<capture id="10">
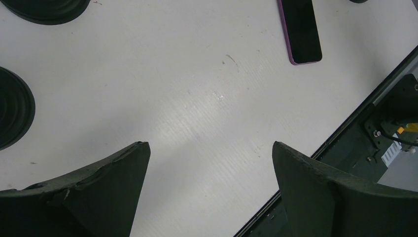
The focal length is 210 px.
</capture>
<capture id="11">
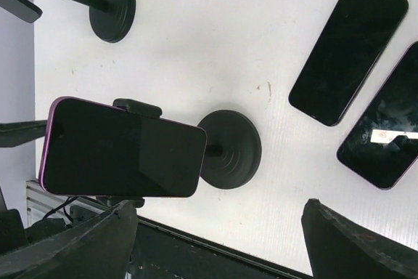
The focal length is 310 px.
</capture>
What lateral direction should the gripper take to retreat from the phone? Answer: Left.
